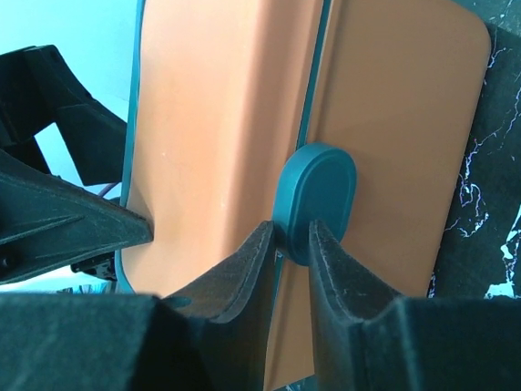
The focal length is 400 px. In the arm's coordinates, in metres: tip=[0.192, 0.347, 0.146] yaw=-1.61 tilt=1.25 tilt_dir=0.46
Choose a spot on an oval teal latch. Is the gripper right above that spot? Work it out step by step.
Oval teal latch: at (318, 177)
Spot straight below the gripper: (362, 225)
Offset right in the image ≈ 0.018 m (measured in the arm's xy plane; from this camera angle, the point appears left of the landing spot)
Offset up in the image ≈ 0.017 m
Image right, in the arm's axes = (cos(yaw), sin(yaw)) = (cos(-1.61), sin(-1.61)) = (-0.039, -0.999)
Image up, in the arm's axes = (-sin(yaw), cos(yaw)) = (0.999, -0.039)
Move = offset right * image right + offset up * image up = 0.018 * (-0.039, -0.999) + 0.017 * (0.999, -0.039) = (0.016, -0.019) m
New position = tip + move = (0.192, 0.347) + (0.016, -0.019) = (0.208, 0.328) m
Length of the move = sqrt(0.016^2 + (-0.019)^2) = 0.025 m
Lined up (within 0.02 m)? 0.025 >= 0.02, so no
